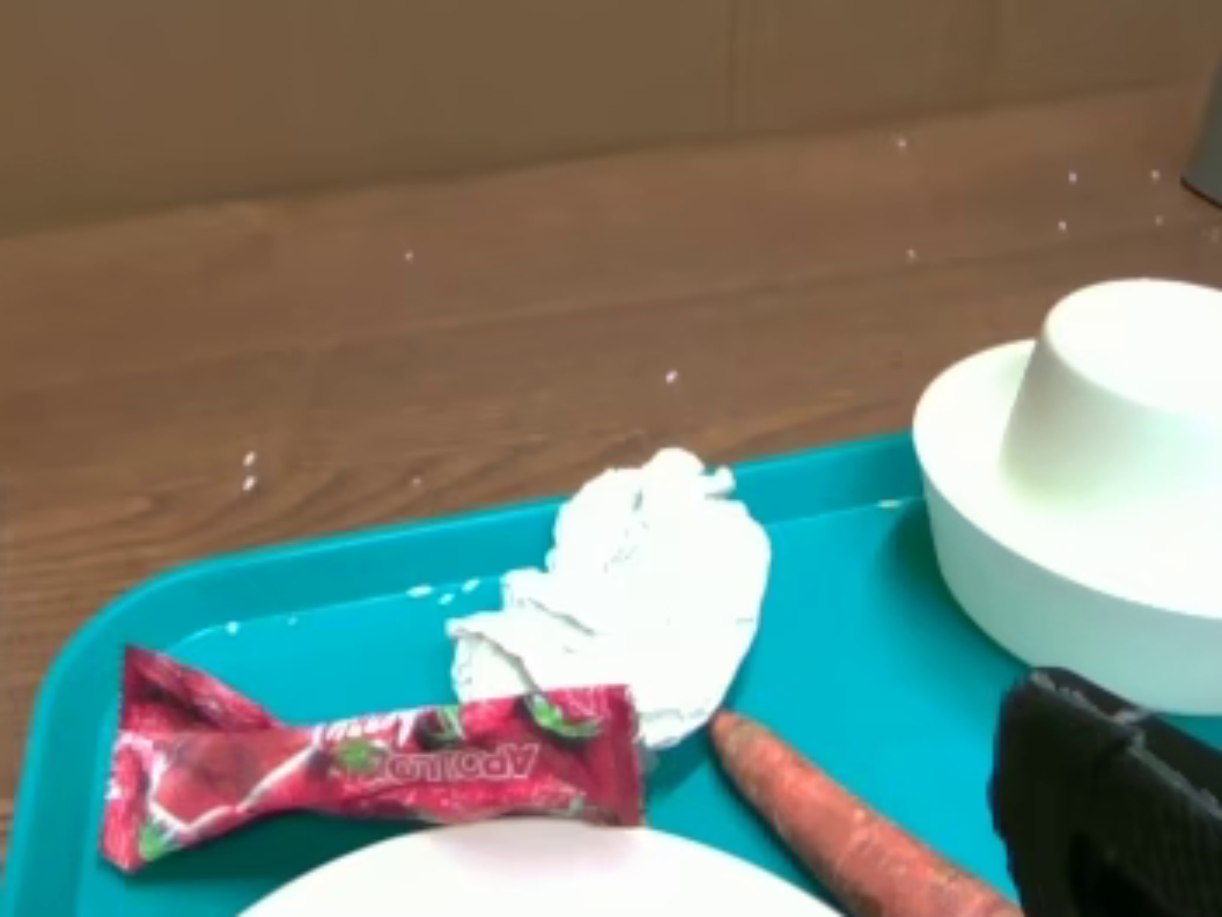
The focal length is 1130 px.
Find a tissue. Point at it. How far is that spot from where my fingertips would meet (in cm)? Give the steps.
Where the fingertips would meet: at (450, 711), depth ≈ 9.5 cm
Tissue: at (633, 616), depth ≈ 28.8 cm
Ahead = object depth − fingertip depth = 28.8 − 9.5 = 19.3 cm
Right of the fingertips ≈ 4.5 cm
Down from the fingertips ≈ 4.4 cm
Distance = √(ahead² + right² + down²) = √(19.3² + 4.5² + 4.4²) = 20.3 cm
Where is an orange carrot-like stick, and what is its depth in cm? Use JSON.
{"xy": [869, 870], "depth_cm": 24.0}
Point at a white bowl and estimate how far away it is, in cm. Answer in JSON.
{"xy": [1189, 522], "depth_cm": 26.0}
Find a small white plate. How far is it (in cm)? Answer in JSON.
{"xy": [508, 877], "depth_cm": 24.6}
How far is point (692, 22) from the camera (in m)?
0.595
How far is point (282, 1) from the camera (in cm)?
57.1
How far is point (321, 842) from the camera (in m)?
0.269
